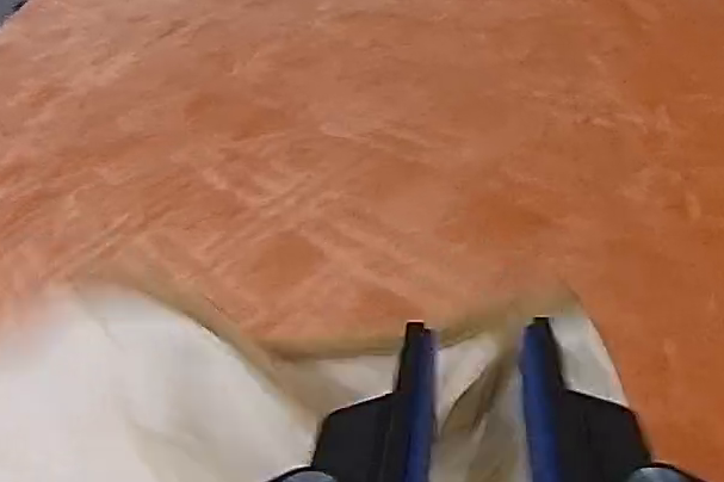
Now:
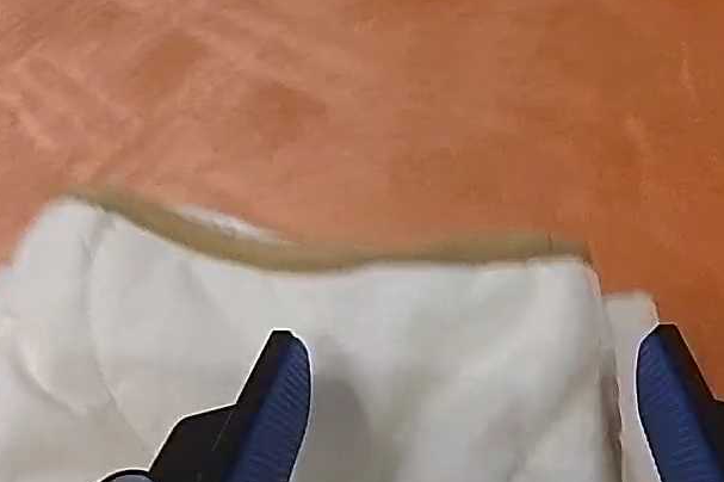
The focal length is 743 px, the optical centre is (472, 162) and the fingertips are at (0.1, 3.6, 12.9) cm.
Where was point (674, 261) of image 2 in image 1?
[693, 448]
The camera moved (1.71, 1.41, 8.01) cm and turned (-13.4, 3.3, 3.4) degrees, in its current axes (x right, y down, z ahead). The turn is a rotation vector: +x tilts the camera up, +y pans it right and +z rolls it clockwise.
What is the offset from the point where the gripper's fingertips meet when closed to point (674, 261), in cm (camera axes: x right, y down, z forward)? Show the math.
Same point in image 1: (693, 448)
Lens distortion: too large to triangulate
Depth by eye ~ 21.7 cm
Right of the camera ~ 6.1 cm
Down from the camera ~ 3.0 cm
Offset = (right, down, depth) - fingertips = (6.1, 3.0, 21.7) - (0.1, 3.6, 12.9) = (6.0, -0.6, 8.8) cm
Between the fingers? no
